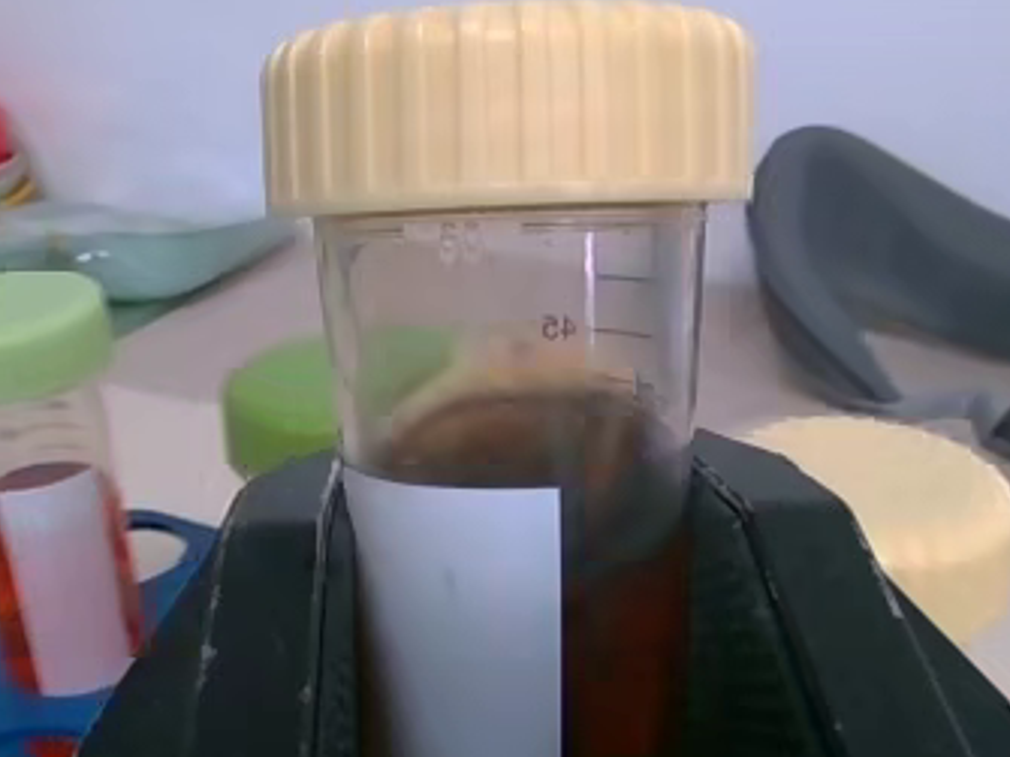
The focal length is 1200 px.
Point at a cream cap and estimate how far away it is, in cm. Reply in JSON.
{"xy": [529, 101], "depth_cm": 6.8}
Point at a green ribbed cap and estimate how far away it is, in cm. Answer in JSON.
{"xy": [1, 339], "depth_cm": 19.3}
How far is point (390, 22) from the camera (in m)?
0.071
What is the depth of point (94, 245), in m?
0.540
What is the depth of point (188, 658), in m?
0.066
